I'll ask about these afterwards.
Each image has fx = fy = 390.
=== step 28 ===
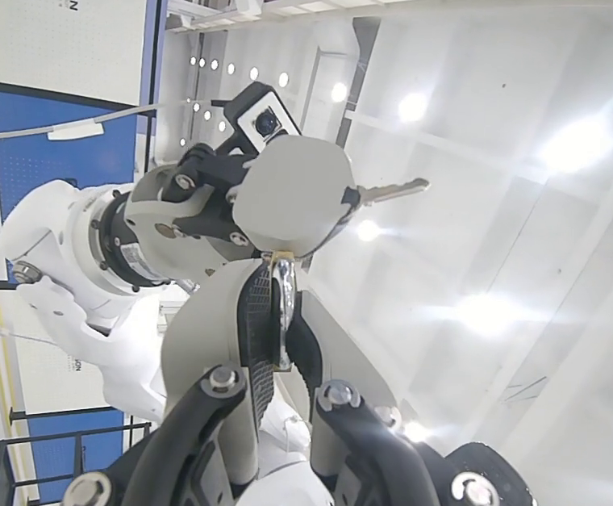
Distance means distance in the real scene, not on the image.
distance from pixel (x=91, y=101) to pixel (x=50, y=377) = 2.10 m
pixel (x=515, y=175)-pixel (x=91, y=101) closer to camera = Pixel (x=91, y=101)
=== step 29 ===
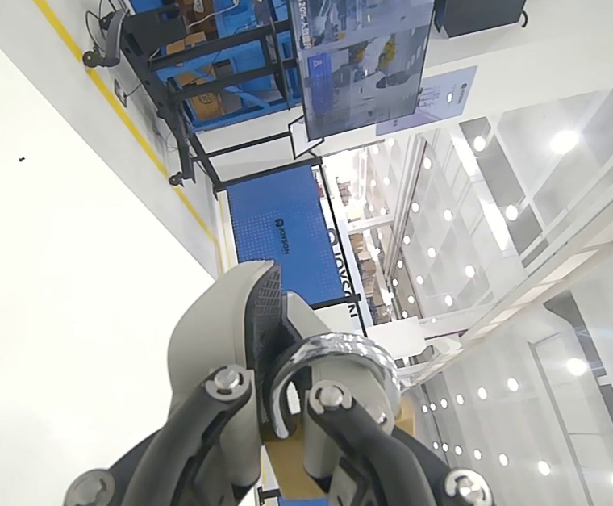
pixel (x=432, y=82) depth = 3.48 m
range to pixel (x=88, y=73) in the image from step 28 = 2.18 m
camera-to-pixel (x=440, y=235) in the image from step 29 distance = 9.00 m
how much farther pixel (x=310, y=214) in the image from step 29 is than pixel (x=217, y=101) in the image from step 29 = 0.70 m
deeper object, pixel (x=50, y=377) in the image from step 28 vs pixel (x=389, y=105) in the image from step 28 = Pixel (x=389, y=105) in the image from step 28
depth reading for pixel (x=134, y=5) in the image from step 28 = 2.16 m
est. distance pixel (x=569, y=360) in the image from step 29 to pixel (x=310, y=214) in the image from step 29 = 6.58 m
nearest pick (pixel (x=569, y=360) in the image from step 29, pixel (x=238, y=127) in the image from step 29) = Pixel (x=238, y=127) in the image from step 29
